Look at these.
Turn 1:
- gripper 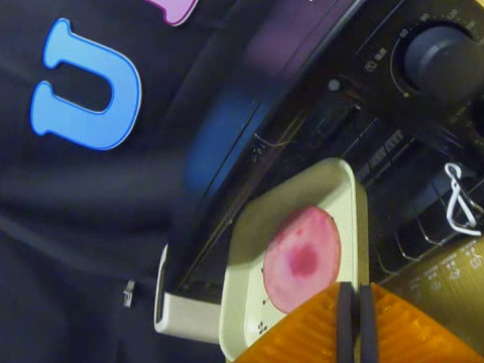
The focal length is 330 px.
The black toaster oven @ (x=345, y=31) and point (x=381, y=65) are 1.0 inches apart.
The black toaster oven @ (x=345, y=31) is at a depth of 4.6 inches.
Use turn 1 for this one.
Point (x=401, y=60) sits 4.8 inches from the camera.
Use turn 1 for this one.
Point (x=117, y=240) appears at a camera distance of 40.1 inches.
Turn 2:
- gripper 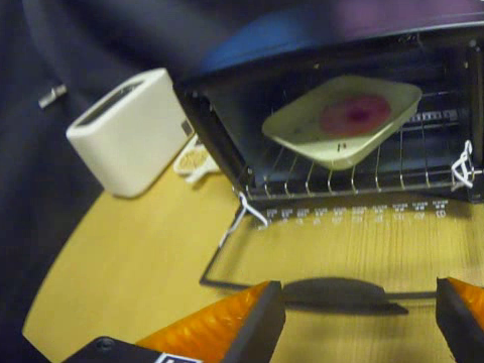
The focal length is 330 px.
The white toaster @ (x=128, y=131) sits 20.6 inches from the camera.
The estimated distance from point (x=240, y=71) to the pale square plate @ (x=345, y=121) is 4.4 inches.
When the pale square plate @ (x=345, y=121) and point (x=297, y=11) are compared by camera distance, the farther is point (x=297, y=11).
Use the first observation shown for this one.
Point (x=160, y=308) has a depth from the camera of 19.9 inches.
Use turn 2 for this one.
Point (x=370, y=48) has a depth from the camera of 7.7 inches.
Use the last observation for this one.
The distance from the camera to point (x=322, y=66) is 8.8 inches.
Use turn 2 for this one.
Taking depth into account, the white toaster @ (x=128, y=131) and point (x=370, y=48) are 16.9 inches apart.
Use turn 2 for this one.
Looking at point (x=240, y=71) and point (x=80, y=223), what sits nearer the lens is point (x=240, y=71).
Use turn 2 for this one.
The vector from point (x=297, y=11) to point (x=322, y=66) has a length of 7.6 inches.
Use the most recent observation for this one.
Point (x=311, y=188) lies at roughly 12.2 inches from the camera.
